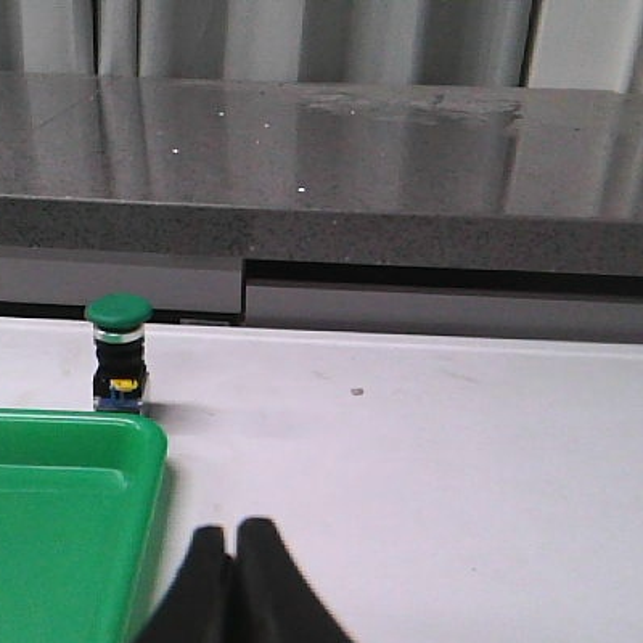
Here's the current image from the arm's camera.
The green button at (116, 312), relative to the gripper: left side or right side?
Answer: left
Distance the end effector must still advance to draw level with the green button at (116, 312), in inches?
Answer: 13.0 in
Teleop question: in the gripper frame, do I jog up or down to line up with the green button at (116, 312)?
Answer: down
